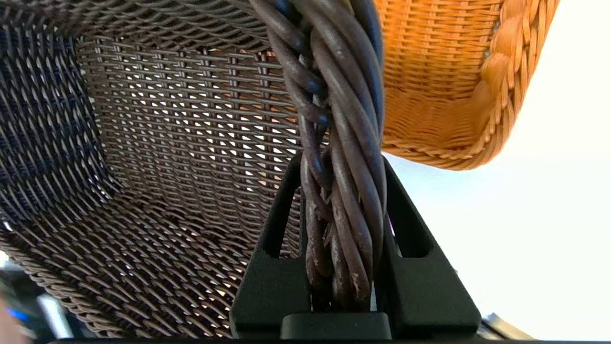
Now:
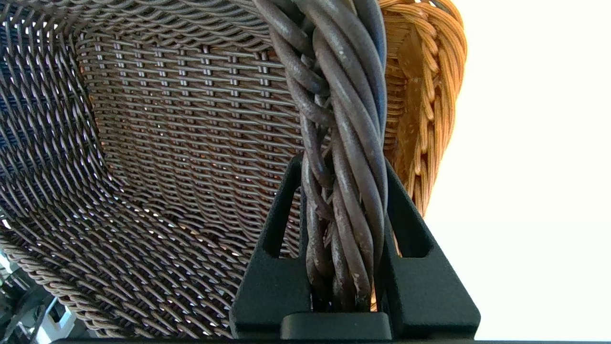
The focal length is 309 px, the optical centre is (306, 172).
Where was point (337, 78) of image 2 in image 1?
moved
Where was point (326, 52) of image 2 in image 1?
moved
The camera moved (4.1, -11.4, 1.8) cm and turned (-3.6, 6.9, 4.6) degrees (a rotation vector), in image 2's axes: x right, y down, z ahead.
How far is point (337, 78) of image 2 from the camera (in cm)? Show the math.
Same point in image 1: it moved, so can't triangulate
Depth by eye ≈ 8.0 cm
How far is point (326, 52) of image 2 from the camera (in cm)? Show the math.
Same point in image 1: it moved, so can't triangulate
Depth by eye ≈ 8.0 cm
